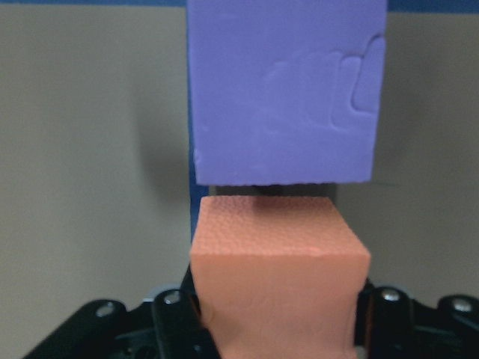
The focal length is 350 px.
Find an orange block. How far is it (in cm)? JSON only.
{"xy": [280, 265], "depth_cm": 11.2}
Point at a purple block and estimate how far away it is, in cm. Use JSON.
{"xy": [287, 71], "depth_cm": 10.7}
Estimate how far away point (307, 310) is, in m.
0.12
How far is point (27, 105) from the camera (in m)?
0.17
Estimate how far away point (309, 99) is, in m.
0.11
